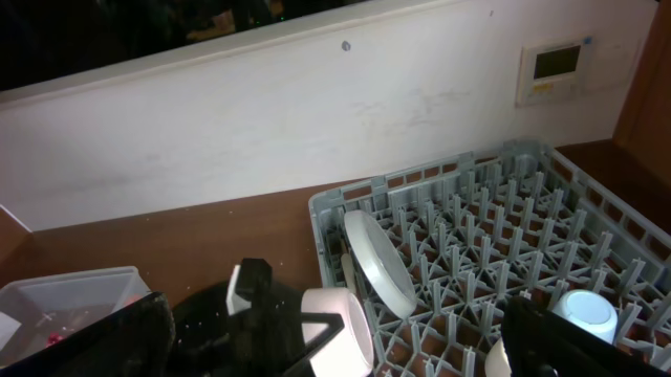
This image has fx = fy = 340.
In the real scene, the spot at pixel (323, 42) and the spot at pixel (503, 280) are separated by 21 in, point to point.
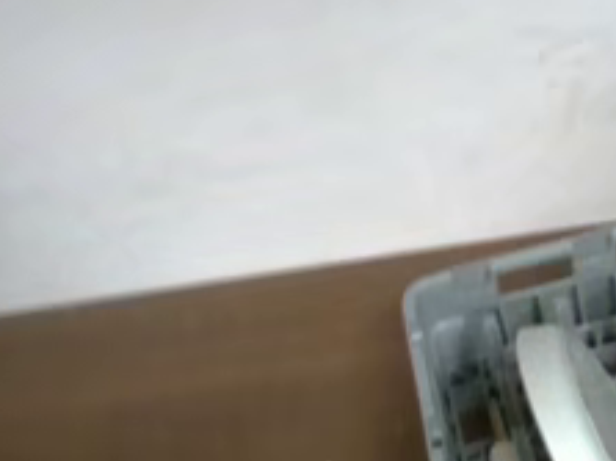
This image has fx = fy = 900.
In the real scene, the spot at pixel (225, 51) and the spot at pixel (81, 255) are separated by 11 in, point to point.
